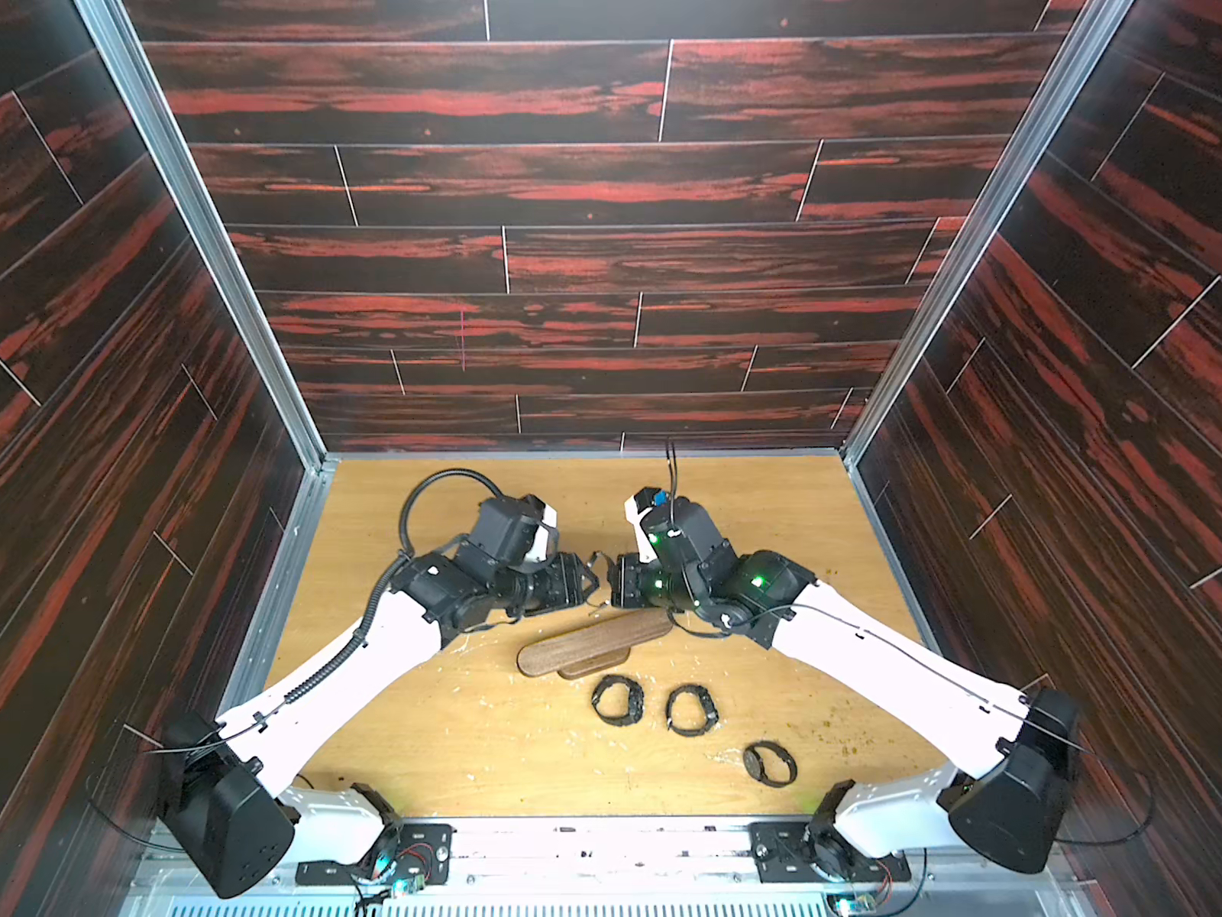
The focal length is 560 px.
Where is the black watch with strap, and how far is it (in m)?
(712, 716), 0.838 m
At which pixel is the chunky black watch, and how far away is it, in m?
(635, 708), 0.840 m
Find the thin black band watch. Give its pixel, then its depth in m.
(754, 764), 0.808 m
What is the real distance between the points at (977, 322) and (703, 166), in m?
0.511
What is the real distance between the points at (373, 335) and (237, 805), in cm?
82.1
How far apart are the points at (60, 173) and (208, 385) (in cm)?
32.2
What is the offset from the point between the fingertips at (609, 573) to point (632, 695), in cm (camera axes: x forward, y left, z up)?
8.0, -4.2, -19.3
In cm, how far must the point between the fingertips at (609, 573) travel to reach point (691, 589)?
21.4
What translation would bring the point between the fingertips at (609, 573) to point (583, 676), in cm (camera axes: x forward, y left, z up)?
13.5, 3.0, -18.2
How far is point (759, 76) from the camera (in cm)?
71.4
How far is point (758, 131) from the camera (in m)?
0.760
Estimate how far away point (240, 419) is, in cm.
98.3
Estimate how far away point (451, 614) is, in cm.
52.0
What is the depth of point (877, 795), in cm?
59.6
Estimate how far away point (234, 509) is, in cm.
96.4
